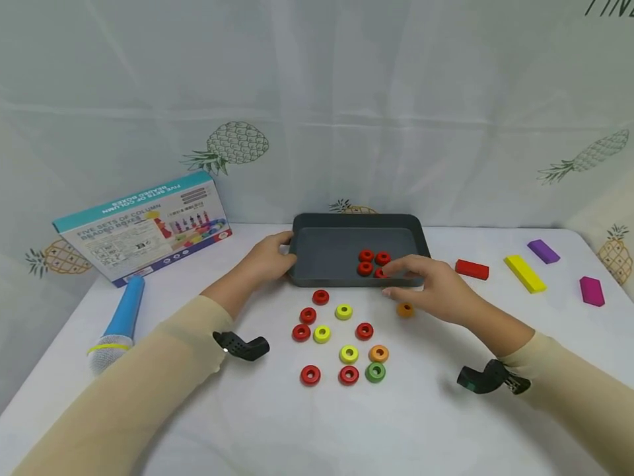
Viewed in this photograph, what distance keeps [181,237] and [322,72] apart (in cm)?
39.6

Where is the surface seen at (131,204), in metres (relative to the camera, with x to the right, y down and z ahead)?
(-0.277, -0.056, 0.487)

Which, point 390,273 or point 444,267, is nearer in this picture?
point 444,267

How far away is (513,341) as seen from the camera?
0.333 metres

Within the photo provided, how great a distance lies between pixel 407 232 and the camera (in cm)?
64.1

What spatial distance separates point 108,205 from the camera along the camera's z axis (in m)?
0.487

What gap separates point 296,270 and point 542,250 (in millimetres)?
513

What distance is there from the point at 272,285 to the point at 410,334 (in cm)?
25.9

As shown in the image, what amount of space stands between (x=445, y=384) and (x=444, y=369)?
22mm

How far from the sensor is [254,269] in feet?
1.505

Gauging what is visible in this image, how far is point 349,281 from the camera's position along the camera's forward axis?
0.568 m

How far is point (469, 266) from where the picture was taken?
573 millimetres

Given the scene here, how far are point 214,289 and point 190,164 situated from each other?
25.1 cm

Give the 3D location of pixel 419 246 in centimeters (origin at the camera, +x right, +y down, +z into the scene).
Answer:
(21.7, 2.1, 61.6)

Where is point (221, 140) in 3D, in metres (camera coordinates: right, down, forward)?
(-0.148, -0.169, 0.488)

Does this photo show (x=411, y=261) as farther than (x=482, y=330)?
Yes

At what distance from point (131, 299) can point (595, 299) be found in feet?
2.697

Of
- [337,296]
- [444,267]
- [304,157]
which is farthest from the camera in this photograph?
[337,296]

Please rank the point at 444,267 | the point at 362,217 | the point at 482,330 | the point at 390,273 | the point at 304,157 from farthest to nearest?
the point at 362,217 > the point at 304,157 > the point at 390,273 > the point at 444,267 > the point at 482,330

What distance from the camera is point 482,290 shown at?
541mm

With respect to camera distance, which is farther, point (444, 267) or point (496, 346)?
point (444, 267)

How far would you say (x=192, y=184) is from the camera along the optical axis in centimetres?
52.6

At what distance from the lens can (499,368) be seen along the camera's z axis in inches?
13.87
